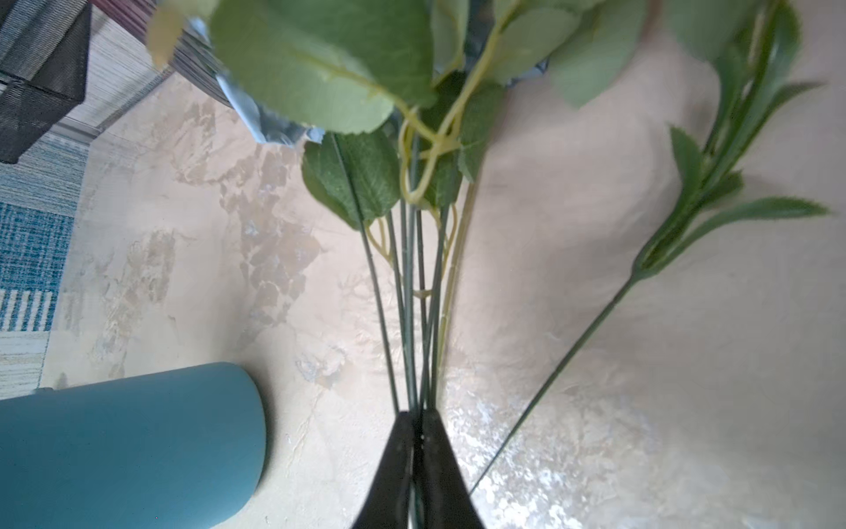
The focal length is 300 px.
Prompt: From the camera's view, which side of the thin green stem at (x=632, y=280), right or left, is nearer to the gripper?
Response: left

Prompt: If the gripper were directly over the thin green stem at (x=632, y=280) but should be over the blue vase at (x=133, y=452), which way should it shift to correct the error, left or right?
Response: left

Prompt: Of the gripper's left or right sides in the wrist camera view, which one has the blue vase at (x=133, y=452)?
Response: left

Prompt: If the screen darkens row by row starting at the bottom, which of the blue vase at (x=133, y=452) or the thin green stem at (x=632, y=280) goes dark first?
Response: the blue vase

